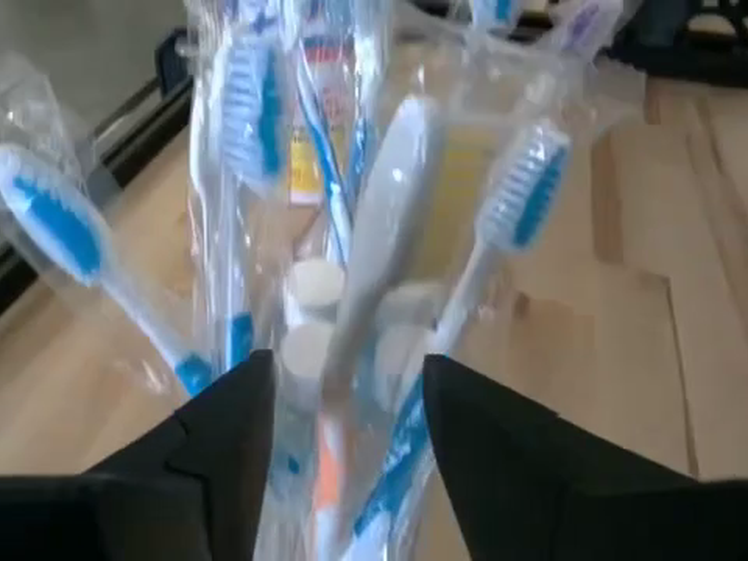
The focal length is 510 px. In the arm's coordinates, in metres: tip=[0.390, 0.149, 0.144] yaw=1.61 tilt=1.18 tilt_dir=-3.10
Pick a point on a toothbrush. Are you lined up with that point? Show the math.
Toothbrush: at (58, 217)
Going straight down, the gripper lands at: (342, 466)
Gap right in the picture ≈ -0.062 m
Gap up in the picture ≈ 0.019 m
Picture right, in the arm's axes = (cos(yaw), sin(yaw)) = (cos(1.61), sin(1.61)) = (-0.039, 0.999)
Picture up, in the arm's axes = (-sin(yaw), cos(yaw)) = (-0.999, -0.039)
Move = gap right · picture right + gap up · picture up = -0.062 · (-0.039, 0.999) + 0.019 · (-0.999, -0.039) = (-0.017, -0.063) m
New position = tip + move = (0.390, 0.149) + (-0.017, -0.063) = (0.373, 0.086) m
Length of the move = √((-0.017)² + (-0.063)²) = 0.065 m
Lined up (within 0.02 m)? 0.065 ≥ 0.02, so no
